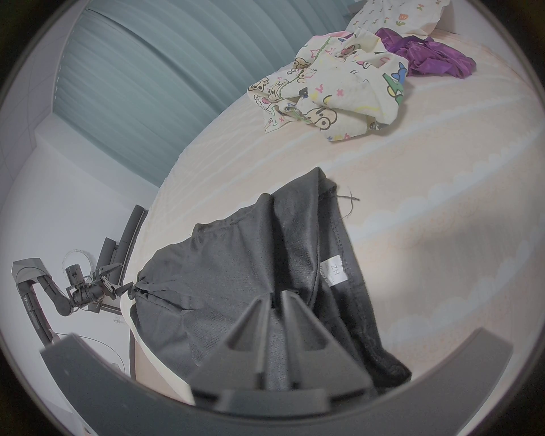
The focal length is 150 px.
- the camera and the surface at [155, 153] less than 90 cm apart?
(A) No
(B) Yes
- (A)
- What's the straight distance from the surface at [378, 243] over to the surface at [358, 287]?
(A) 1.6 cm
(B) 3.4 cm
- (B)
- Guess how far the surface at [378, 243] is from the lens.
(A) 13.0 cm
(B) 9.0 cm
- (B)
